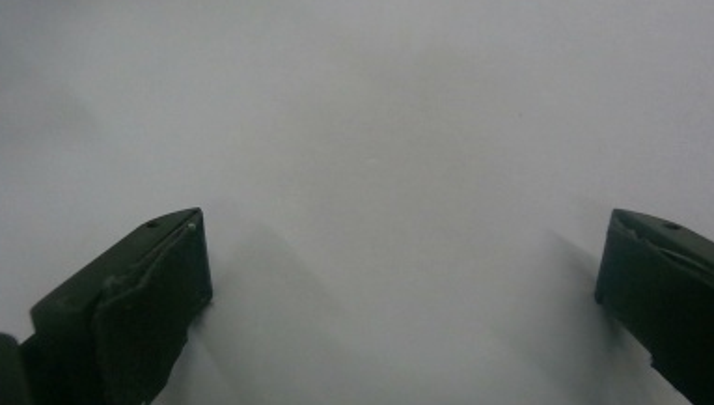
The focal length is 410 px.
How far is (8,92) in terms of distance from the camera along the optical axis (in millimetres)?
132

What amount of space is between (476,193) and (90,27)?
0.14m

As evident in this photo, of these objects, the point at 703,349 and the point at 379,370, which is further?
the point at 379,370

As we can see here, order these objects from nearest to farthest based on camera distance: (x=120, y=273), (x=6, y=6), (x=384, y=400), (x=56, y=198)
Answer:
(x=120, y=273) < (x=384, y=400) < (x=56, y=198) < (x=6, y=6)

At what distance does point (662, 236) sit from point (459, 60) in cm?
8.3

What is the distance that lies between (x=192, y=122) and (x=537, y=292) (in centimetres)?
11.2

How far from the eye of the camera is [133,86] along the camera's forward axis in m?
0.13

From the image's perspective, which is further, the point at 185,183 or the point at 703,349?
the point at 185,183

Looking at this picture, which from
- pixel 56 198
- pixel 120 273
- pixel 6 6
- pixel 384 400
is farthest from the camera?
pixel 6 6

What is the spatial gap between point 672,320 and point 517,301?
4.0 cm

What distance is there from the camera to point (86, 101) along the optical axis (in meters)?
0.13

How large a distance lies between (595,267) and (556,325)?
0.02 m

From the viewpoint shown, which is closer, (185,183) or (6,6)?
(185,183)

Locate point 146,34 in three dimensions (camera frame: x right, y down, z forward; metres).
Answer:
(-0.074, -0.059, 0.142)

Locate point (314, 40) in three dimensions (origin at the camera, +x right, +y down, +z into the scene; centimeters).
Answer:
(-1.5, -5.6, 14.0)

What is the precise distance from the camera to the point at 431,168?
12.0 centimetres

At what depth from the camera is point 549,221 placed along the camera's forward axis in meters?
0.11

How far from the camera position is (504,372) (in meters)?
0.10

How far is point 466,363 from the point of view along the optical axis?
0.322ft

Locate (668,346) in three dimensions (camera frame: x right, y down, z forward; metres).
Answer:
(0.053, 0.024, 0.067)

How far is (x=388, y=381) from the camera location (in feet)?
0.32

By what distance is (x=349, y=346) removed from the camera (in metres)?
0.10
